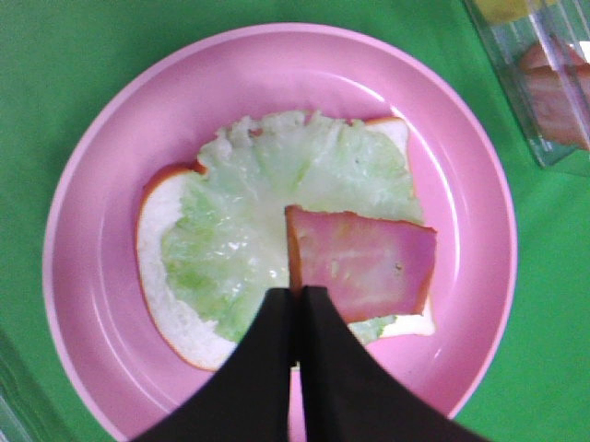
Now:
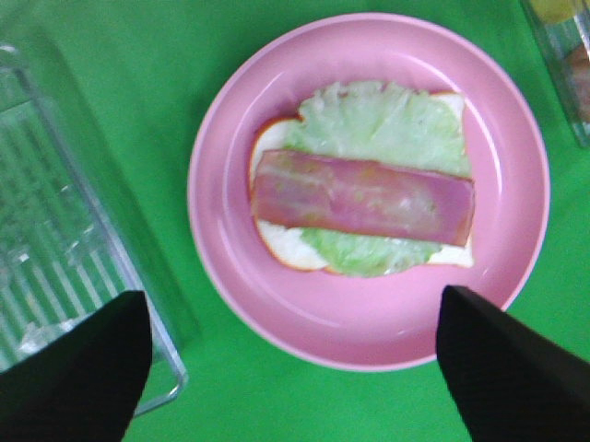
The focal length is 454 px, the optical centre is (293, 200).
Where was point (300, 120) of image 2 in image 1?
[202, 171]
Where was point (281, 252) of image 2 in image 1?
[191, 352]
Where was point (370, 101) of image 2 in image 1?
[291, 139]
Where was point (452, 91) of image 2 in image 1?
[392, 116]
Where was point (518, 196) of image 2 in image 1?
[479, 236]
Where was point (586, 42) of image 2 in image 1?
[546, 48]
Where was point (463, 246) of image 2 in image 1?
[421, 312]
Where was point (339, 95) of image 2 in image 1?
[251, 133]
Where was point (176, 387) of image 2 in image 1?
out of view
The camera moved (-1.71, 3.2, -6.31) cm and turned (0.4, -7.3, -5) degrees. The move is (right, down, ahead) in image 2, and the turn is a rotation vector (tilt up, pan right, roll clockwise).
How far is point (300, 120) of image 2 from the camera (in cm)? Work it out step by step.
Same point in image 1: (202, 171)
Lens distortion: small
Without the rotation = (202, 171) rotated by (-0.4, 7.3, 5) degrees = (264, 169)
Shift in y = 169 − 120 = 49 px
Pixels from centre = 169 − 200 = -31 px
Depth = (focal length × move down − pixels from centre × move ahead) / shift = (454 × 3.2 − (-31) × (-6.31)) / 49 = (1452.8 − 195.61) / 49 = 1257.19 / 49 = 25.7 cm
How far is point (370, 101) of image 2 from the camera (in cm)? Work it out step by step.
Same point in image 1: (291, 139)
Lens distortion: small
Without the rotation = (291, 139) rotated by (-0.4, 7.3, 5) degrees = (354, 144)
Shift in y = 144 − 101 = 43 px
Pixels from centre = 144 − 200 = -56 px
Depth = (focal length × move down − pixels from centre × move ahead) / shift = (454 × 3.2 − (-56) × (-6.31)) / 43 = (1452.8 − 353.36) / 43 = 1099.44 / 43 = 25.6 cm
